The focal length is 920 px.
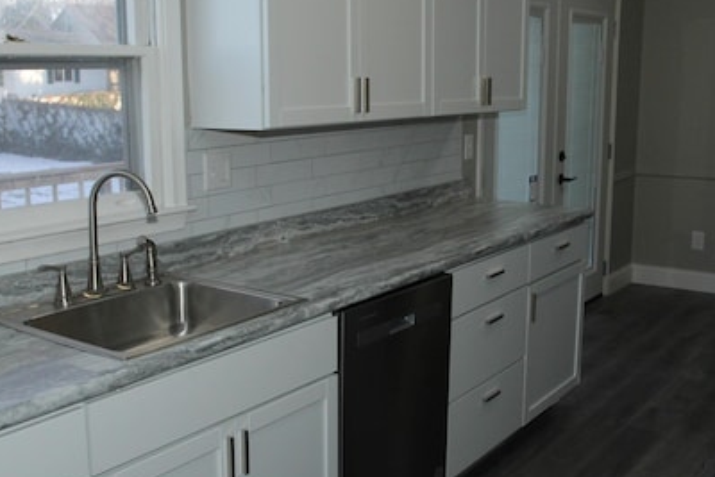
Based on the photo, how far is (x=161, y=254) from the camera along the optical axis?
2841 millimetres

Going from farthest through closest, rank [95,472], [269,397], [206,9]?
1. [206,9]
2. [269,397]
3. [95,472]

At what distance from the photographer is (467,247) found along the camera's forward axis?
317 centimetres

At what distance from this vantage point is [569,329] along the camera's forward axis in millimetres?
4039

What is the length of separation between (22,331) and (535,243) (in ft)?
6.78

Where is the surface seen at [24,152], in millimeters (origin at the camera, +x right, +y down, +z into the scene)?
(-933, -240, 2575)

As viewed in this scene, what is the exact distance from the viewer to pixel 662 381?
15.0 feet

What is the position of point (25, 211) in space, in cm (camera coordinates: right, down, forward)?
(-92, -7, 254)

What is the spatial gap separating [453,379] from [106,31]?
1594 mm

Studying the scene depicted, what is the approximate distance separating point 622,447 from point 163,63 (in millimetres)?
2408

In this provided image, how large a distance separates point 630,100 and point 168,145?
428 cm

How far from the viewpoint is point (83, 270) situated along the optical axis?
8.52 feet

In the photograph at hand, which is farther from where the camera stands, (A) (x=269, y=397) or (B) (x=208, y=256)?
(B) (x=208, y=256)

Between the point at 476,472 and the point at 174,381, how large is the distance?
180 centimetres

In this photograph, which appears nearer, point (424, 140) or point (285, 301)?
point (285, 301)

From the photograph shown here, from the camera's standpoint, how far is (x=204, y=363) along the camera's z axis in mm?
2135

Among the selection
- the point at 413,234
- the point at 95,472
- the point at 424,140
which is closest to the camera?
the point at 95,472

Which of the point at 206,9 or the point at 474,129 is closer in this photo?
the point at 206,9

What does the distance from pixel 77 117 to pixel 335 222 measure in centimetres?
115

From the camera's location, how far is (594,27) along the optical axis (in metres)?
5.74

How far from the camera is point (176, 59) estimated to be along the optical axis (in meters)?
2.83

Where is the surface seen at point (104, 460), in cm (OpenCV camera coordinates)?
(-53, 47, 193)

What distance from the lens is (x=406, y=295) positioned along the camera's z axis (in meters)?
2.80
